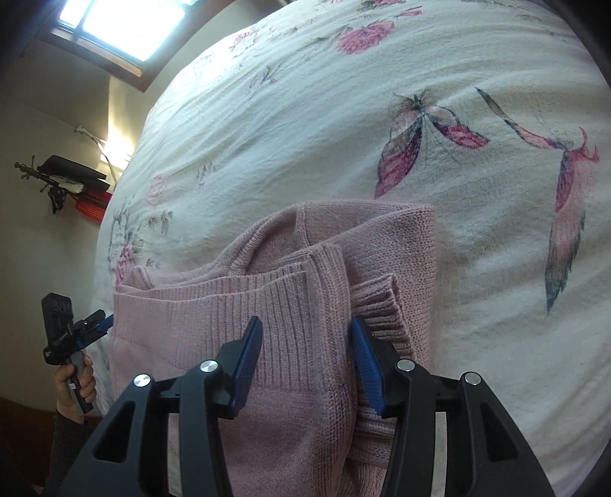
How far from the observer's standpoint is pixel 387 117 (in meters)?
0.14

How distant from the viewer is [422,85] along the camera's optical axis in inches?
4.74

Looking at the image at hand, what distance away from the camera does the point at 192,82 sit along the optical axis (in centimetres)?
55.5

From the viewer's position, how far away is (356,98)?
0.519ft

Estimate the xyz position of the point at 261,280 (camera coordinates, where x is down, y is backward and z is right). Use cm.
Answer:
(1.4, -16.2, -3.1)

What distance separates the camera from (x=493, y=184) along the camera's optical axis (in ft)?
0.31

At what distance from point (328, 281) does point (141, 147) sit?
799 millimetres

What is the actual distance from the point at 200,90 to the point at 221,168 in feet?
1.39

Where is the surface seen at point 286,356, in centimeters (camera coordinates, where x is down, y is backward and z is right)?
(5.7, -13.1, -1.1)

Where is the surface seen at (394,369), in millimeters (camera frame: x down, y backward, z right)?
(39, -74, 32)

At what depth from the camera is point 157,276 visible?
292mm

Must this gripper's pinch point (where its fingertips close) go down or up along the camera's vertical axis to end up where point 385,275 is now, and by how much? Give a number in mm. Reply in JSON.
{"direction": "up", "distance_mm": 29}

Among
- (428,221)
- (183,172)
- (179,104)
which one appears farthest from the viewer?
(179,104)

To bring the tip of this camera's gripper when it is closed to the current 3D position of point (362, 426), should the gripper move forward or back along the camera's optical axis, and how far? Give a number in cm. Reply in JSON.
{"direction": "back", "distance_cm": 2.7}

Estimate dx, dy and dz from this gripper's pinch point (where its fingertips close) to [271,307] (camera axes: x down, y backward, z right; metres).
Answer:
(-0.007, -0.017, -0.023)

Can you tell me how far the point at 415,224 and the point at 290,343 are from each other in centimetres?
9.7

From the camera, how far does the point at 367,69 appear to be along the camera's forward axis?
0.15 meters

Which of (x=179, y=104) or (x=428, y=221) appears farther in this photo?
(x=179, y=104)

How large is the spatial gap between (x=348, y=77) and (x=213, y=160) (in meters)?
0.21

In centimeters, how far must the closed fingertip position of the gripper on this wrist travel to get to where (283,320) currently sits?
1.7

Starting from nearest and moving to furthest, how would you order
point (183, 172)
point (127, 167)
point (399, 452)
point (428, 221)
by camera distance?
point (399, 452) < point (428, 221) < point (183, 172) < point (127, 167)

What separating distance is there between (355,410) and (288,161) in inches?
7.68

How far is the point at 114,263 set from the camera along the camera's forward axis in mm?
420

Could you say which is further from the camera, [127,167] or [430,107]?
[127,167]

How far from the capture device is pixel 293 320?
0.445ft

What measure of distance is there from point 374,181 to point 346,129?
0.174ft

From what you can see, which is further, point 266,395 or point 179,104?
point 179,104
